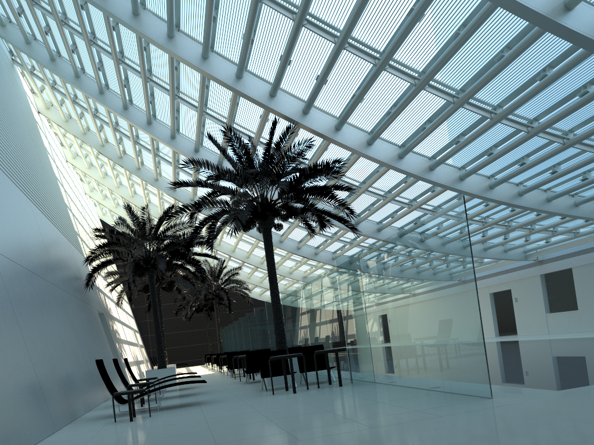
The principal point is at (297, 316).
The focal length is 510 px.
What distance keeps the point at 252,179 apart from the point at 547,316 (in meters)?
15.7

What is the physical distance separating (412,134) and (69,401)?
1051 centimetres

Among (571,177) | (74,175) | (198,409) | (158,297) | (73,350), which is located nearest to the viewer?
(198,409)

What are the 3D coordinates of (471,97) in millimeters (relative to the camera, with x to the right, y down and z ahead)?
(3668, -4611, 10642)

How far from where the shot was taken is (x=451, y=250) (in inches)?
274

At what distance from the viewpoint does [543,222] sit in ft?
59.9

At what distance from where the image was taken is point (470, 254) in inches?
258

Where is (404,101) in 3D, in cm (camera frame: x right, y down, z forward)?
(244, -489, 1147)

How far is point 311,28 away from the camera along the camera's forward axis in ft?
34.2

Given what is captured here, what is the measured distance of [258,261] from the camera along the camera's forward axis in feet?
103

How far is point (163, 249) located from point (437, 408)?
15.1 m

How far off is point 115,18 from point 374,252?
9100 millimetres

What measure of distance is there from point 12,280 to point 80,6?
9064 millimetres

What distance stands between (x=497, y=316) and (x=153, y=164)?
74.2 ft

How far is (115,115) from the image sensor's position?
20.5m

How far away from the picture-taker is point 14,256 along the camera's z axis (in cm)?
986

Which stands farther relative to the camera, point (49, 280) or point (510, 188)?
point (510, 188)

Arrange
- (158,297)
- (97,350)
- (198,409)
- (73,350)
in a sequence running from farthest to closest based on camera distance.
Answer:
(158,297) > (97,350) > (73,350) > (198,409)

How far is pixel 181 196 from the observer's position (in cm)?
2457

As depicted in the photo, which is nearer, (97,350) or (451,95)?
(451,95)

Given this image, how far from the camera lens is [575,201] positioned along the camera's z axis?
15.1 metres

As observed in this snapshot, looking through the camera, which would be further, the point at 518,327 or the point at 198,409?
the point at 518,327

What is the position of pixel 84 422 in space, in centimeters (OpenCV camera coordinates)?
(-397, 199, 947)
